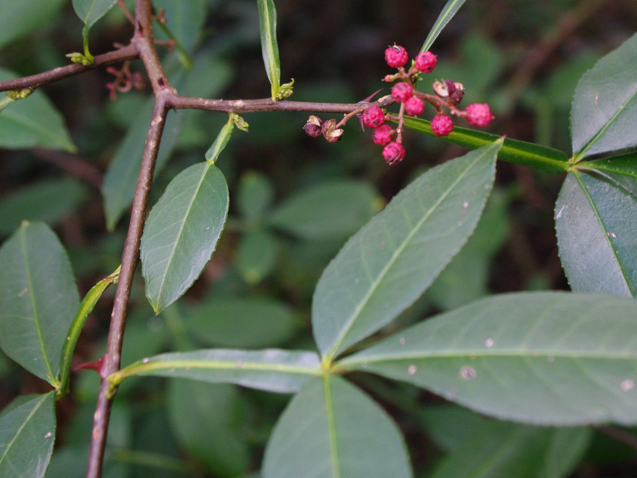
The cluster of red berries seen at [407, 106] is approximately 2.2 centimeters in width.
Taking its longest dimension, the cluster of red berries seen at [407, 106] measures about 3.6 centimeters.
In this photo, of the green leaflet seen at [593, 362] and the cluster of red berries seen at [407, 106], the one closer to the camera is the green leaflet.
